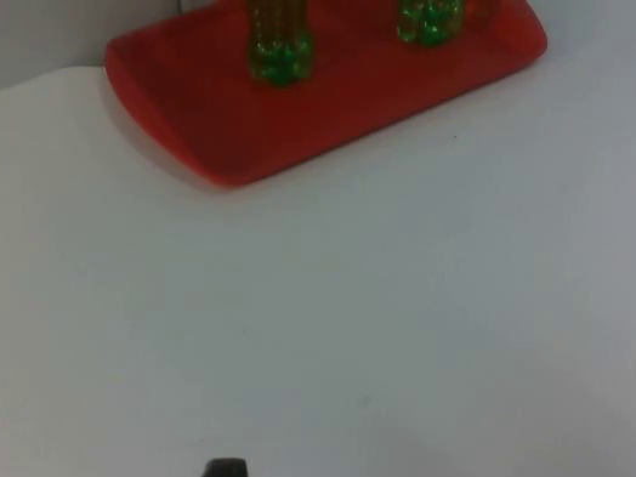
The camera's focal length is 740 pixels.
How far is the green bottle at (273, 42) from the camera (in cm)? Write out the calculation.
True size: about 5.7 cm
Opposite edges: (249, 43), (312, 42)
Apparent size = sqrt((312 - 249)^2 + (43 - 42)^2) = 63 px
Distance = focal length * true size / apparent size = 740 * 5.7 / 63 = 67.0 cm
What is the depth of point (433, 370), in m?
0.481
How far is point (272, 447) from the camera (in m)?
0.453
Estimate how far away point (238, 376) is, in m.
0.487
